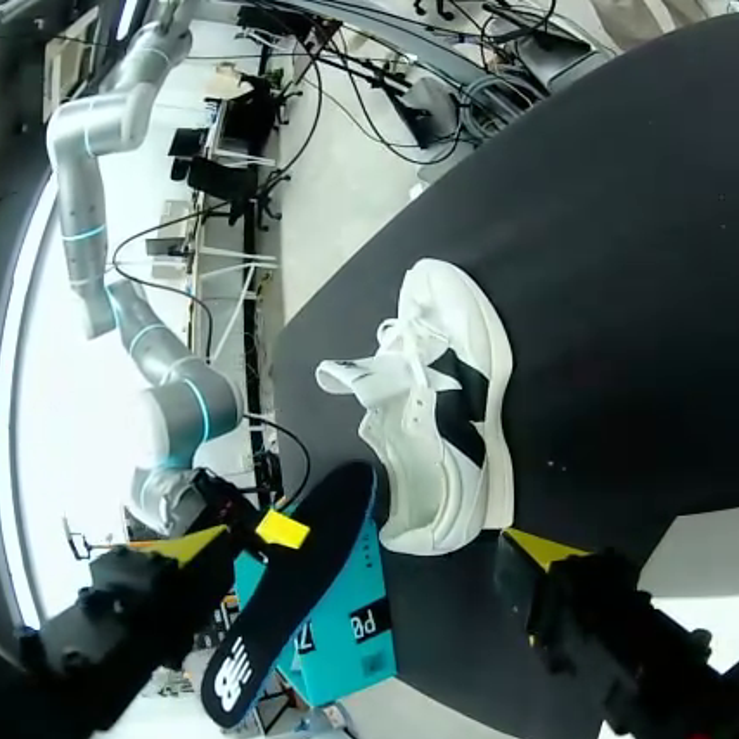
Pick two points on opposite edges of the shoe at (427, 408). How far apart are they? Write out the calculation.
Real size ≈ 14.9 cm
Edge pixels: (360, 436), (509, 376)
Apparent size = √((509 - 360)² + (436 - 376)²) = 161 px
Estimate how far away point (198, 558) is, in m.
0.080
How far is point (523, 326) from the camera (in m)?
0.310
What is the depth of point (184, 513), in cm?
34.5
